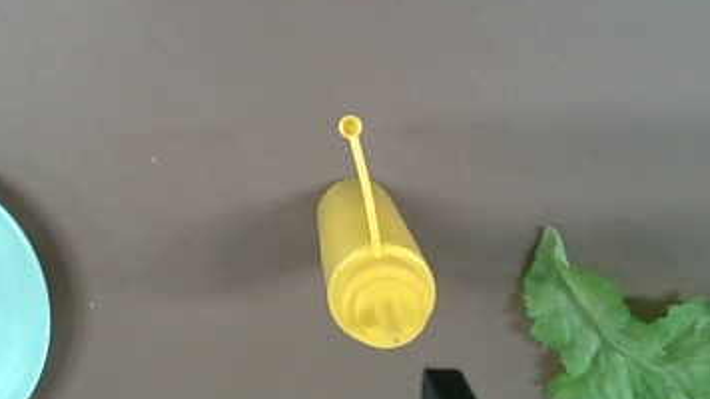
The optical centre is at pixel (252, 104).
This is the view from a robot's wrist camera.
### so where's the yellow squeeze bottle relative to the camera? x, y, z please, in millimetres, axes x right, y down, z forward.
[55, 80, 329]

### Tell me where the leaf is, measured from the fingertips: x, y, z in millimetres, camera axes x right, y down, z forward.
[256, 117, 310]

